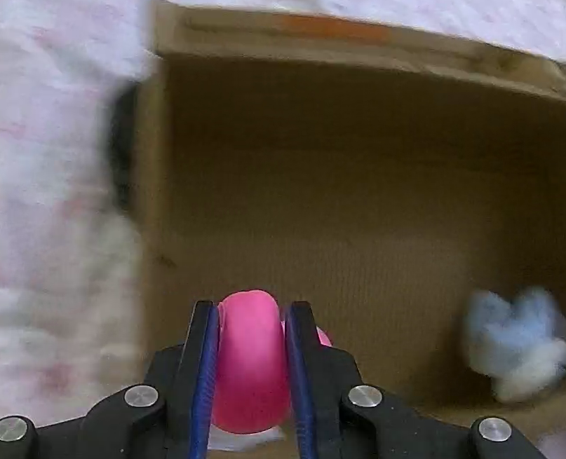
- From the camera, how far is pixel (442, 83)? Answer in cm. Round it.
= 20
- Looking at this photo, is pixel (212, 451) farther from the camera than pixel (258, 337)?
= Yes
- Pixel (29, 324) or pixel (543, 146), farther from camera?
= pixel (543, 146)
- How much is the distance from pixel (52, 90) to pixel (212, 451)? Answer in cm. Round it.
= 33
- How far is pixel (442, 83) from pixel (543, 146)? Answer in cm. Round it.
= 14
